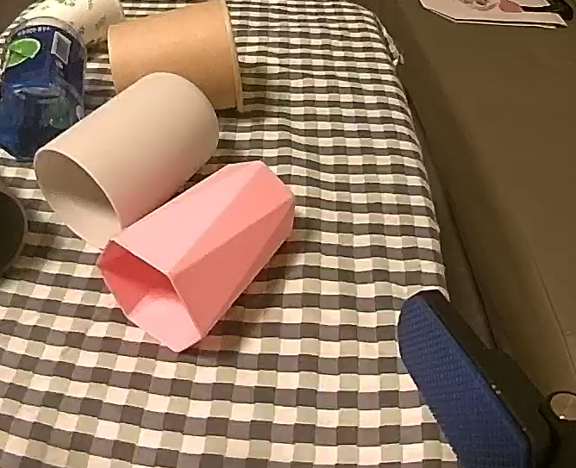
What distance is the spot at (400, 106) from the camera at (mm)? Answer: 421 mm
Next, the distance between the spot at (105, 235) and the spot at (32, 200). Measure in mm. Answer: 63 mm
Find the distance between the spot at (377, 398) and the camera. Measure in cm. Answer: 25.3 cm
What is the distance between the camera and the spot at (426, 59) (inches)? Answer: 35.6 in
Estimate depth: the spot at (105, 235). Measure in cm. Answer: 30.7 cm
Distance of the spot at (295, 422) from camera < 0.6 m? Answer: Yes
